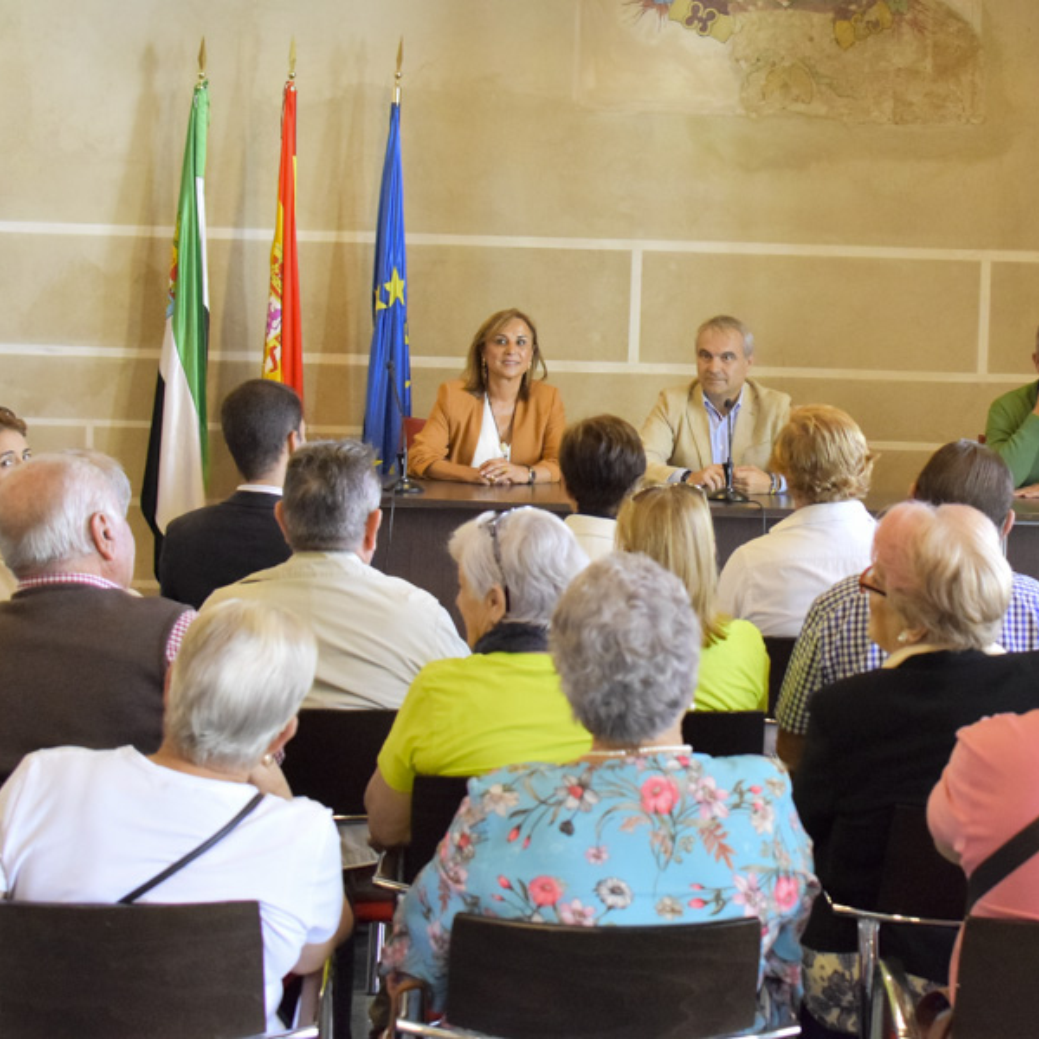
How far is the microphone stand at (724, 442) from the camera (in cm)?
557.8
